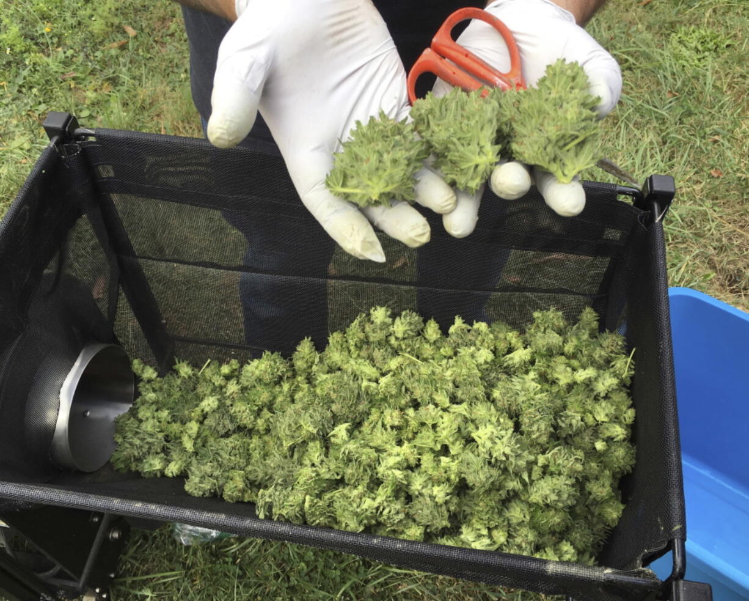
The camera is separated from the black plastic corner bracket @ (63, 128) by 30.9 inches.
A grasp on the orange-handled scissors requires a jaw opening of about 3.2 inches.
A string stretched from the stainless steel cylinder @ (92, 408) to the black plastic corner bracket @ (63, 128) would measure 10.2 inches.
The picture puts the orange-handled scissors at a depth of 29.1 inches.
